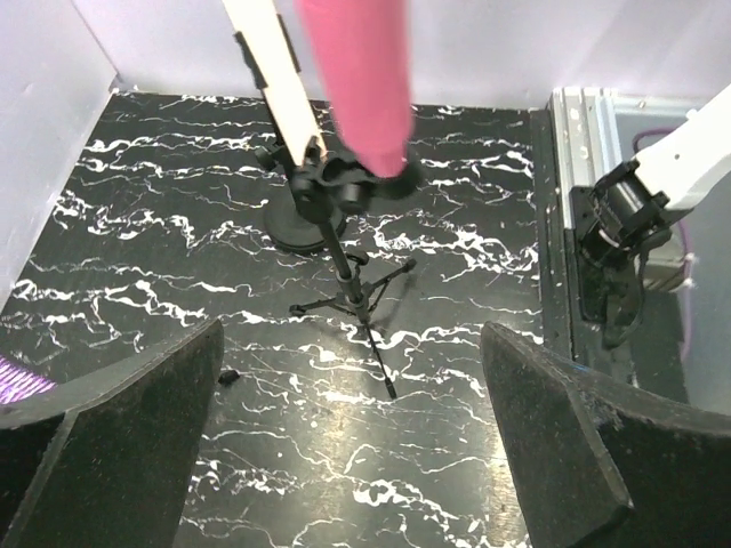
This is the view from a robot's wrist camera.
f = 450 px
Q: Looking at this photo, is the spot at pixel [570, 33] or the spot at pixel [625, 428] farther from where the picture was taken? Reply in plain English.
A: The spot at pixel [570, 33] is further away.
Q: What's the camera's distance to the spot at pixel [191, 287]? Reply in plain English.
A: Estimated at 59.3 centimeters.
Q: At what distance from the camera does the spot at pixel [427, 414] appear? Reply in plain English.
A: Around 50.3 centimeters.
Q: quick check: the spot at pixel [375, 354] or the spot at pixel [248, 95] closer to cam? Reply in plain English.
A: The spot at pixel [375, 354] sits closer.
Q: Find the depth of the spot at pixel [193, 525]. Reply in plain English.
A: It's roughly 46.7 centimeters from the lens.
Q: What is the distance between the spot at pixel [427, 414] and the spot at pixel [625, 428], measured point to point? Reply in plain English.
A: Straight line: 45.5 centimeters.
